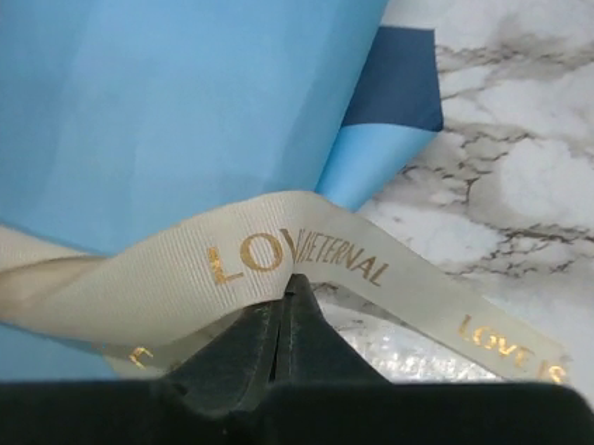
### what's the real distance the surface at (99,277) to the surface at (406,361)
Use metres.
0.130

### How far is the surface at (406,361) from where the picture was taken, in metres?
0.226

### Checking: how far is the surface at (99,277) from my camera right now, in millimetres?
156

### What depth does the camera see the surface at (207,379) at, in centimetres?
8.1

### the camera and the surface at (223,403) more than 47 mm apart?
yes

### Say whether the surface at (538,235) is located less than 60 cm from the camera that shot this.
yes

